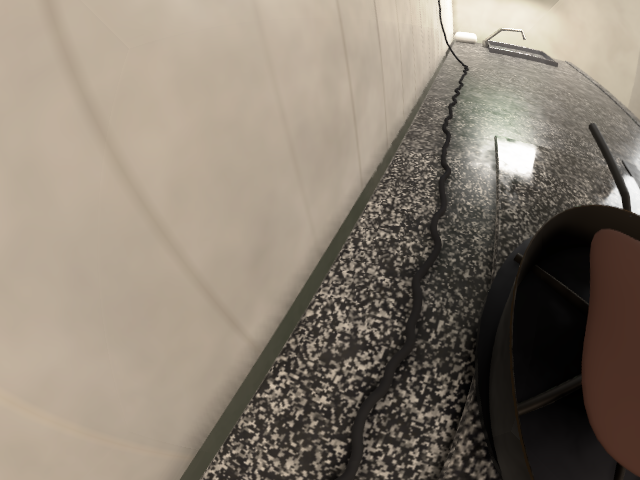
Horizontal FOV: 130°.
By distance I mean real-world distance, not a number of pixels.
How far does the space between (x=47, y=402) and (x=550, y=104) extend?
1.411 m

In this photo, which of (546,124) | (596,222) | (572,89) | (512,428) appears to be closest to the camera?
(512,428)

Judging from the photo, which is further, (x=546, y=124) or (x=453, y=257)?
(x=546, y=124)

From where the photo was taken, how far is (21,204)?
0.302 ft

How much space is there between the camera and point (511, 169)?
47.7 cm

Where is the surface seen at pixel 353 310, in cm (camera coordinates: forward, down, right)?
(35.8, 9.2, 4.4)

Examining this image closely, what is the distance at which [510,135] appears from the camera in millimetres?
605

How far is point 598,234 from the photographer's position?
20.4cm

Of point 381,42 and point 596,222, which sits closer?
point 596,222

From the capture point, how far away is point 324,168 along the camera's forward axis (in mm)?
396

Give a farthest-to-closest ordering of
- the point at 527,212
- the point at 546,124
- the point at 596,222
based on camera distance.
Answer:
the point at 546,124, the point at 527,212, the point at 596,222

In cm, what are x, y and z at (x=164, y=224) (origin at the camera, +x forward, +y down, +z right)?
(19.1, -1.2, -11.7)

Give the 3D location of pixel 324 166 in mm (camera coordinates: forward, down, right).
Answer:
(395, -105, 6)

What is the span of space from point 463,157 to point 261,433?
24.82 inches

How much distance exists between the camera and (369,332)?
333 millimetres

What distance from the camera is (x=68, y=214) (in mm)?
122

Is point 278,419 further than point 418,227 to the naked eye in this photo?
No

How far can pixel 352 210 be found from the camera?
0.762 meters

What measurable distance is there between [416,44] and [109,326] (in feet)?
3.405

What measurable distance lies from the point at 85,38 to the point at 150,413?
0.301 meters

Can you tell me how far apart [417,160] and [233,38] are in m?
0.475

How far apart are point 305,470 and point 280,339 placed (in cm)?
34.7

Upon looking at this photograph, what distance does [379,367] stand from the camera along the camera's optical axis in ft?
0.982
